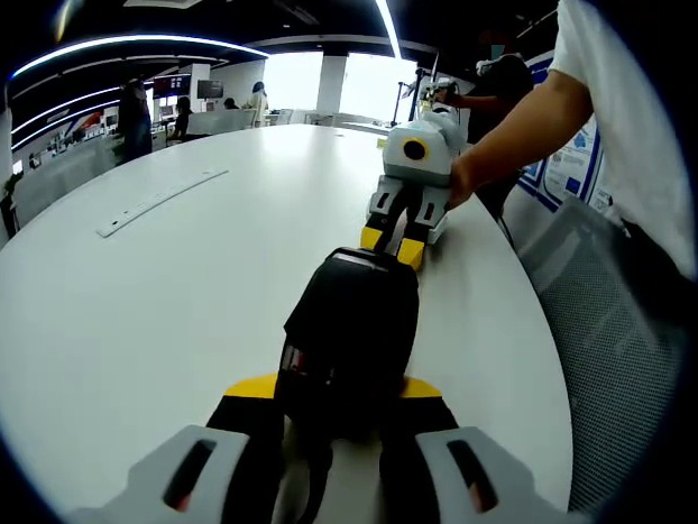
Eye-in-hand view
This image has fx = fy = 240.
distance from camera to the case at pixel (354, 321) (centimeters): 7.4
distance from camera to pixel (375, 89) (centimeters): 434.3
distance from camera to pixel (488, 159) (centimeters): 27.4
distance from camera to pixel (382, 167) (centimeters): 62.1
